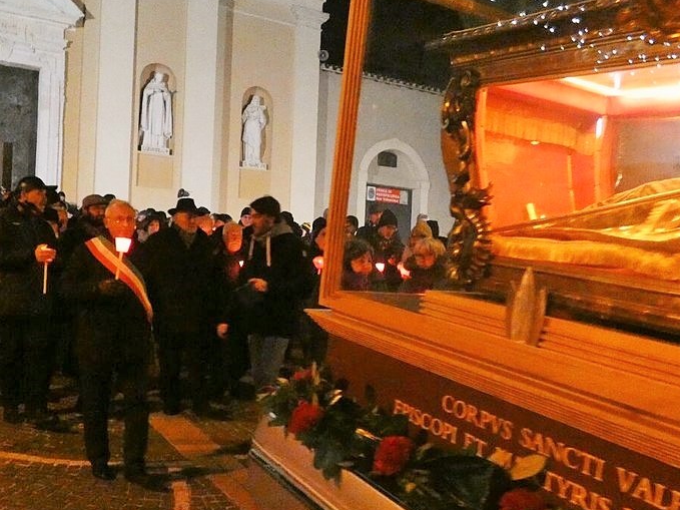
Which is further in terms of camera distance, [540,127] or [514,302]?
[540,127]

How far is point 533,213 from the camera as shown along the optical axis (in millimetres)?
3193

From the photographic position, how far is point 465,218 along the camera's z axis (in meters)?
3.11

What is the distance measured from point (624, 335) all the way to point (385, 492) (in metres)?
0.80

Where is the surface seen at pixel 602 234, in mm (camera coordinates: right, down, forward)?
(823, -61, 2525)

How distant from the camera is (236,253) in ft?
26.0

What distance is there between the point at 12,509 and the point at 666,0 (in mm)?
4039

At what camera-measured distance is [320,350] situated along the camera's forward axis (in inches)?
249

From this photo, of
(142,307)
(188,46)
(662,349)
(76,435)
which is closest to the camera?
(662,349)

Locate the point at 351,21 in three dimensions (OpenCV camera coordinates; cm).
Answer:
(5, -96, 335)

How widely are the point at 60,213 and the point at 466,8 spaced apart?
610cm

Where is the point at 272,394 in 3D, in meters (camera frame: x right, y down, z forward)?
(-0.26, 0.54, 3.05)

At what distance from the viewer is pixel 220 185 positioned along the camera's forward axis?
17892mm

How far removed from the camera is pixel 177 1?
677 inches

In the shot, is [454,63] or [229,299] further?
[229,299]

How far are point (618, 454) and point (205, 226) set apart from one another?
19.8ft

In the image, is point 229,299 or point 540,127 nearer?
point 540,127

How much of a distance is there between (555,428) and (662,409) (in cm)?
39

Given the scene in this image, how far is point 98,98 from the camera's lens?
16.2 meters

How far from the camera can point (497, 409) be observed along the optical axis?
233cm

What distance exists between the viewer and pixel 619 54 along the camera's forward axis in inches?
103

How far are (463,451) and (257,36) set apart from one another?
1726 cm

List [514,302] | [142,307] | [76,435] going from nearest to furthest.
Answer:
1. [514,302]
2. [142,307]
3. [76,435]
